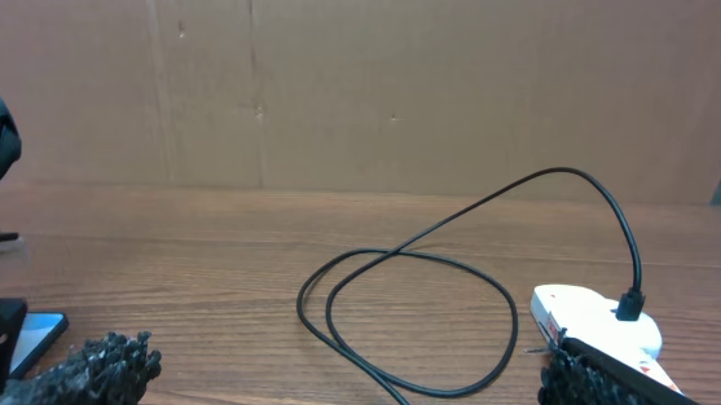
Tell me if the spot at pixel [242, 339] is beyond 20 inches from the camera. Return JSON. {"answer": false}
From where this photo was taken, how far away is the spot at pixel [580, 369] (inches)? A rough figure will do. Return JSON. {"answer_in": 3}
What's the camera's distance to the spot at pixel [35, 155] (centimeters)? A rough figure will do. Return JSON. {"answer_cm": 63}
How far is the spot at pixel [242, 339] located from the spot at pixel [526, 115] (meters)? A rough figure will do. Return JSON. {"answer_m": 0.46}
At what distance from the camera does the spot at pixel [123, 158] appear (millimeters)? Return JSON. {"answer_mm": 630}
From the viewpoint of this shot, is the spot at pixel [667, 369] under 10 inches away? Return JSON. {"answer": false}
